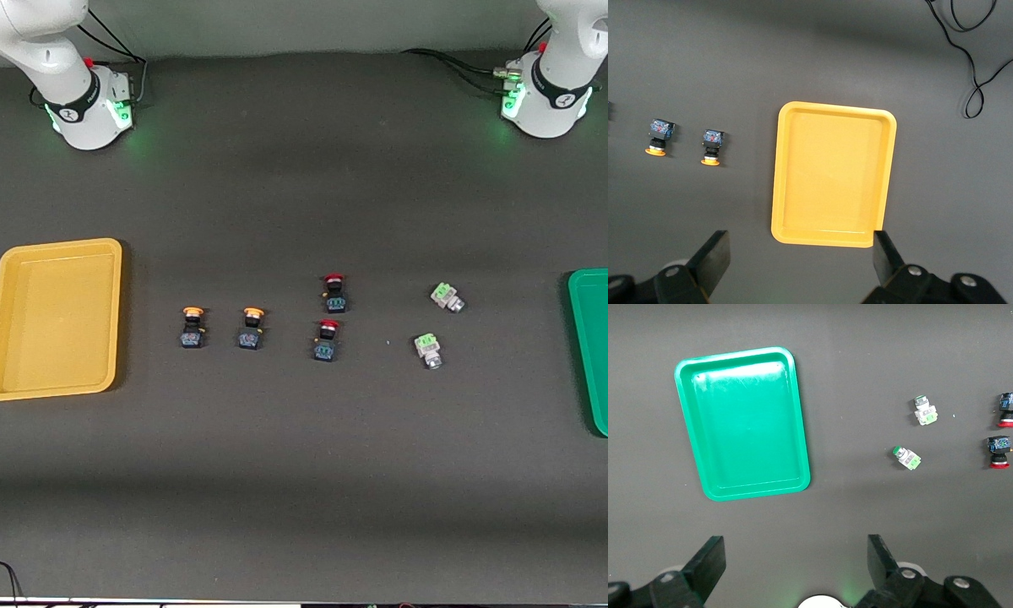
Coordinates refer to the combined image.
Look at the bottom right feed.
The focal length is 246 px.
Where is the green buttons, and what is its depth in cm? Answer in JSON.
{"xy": [906, 456], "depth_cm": 58.0}
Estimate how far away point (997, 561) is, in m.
0.680
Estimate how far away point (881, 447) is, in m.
0.599
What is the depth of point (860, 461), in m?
0.608
